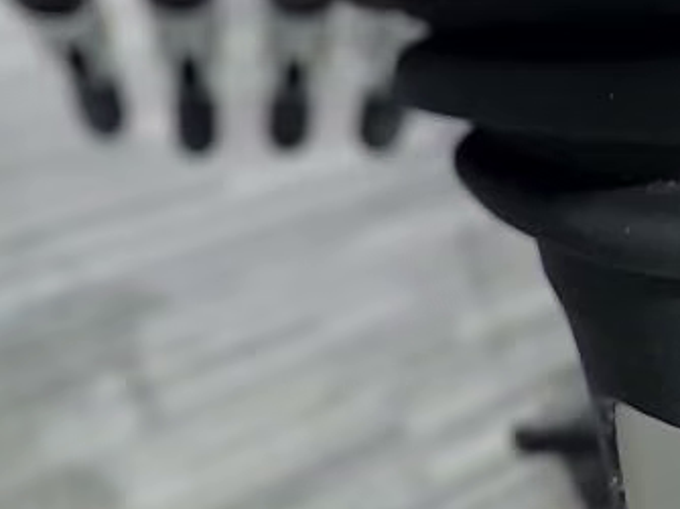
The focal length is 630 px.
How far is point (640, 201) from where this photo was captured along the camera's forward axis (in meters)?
0.09

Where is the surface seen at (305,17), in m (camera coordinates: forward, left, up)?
(0.130, 0.007, 0.049)

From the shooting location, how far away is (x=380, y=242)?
589 mm

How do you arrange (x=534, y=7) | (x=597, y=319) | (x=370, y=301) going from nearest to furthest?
(x=534, y=7)
(x=597, y=319)
(x=370, y=301)

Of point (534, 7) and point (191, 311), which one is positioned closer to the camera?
point (534, 7)

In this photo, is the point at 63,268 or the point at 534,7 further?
the point at 63,268

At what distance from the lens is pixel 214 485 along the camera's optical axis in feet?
1.57

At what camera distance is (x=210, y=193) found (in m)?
0.53

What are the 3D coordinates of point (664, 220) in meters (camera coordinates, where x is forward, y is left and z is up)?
(0.086, -0.041, 0.004)

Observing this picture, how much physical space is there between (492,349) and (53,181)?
41.3 centimetres

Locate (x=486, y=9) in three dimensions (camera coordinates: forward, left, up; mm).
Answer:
(78, -17, 29)

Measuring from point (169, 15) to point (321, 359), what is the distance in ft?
1.44

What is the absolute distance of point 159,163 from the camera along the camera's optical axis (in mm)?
519

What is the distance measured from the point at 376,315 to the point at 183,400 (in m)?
0.18

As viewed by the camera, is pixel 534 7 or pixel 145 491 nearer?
pixel 534 7

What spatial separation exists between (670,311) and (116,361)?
17.09 inches

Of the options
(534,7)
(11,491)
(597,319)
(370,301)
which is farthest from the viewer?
(370,301)

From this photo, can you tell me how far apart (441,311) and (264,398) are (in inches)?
7.38

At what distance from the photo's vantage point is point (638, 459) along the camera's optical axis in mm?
133

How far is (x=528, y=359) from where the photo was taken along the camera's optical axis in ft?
2.03

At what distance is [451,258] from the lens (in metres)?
0.61

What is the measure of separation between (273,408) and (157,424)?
94 millimetres

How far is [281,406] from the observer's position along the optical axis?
0.52m
